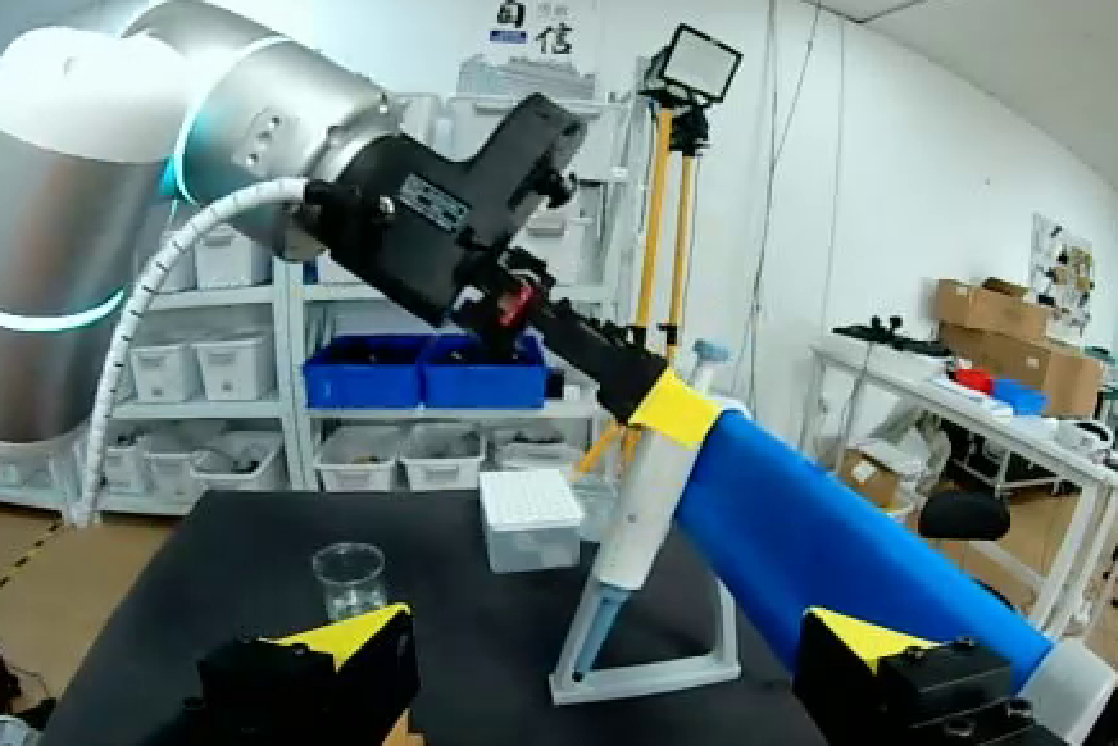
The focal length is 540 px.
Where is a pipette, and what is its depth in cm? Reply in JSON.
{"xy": [621, 555], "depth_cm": 29.5}
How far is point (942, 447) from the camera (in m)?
2.621
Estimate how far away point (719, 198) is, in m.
2.348
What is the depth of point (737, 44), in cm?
211.2
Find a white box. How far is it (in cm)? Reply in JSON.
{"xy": [532, 513], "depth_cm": 58.2}
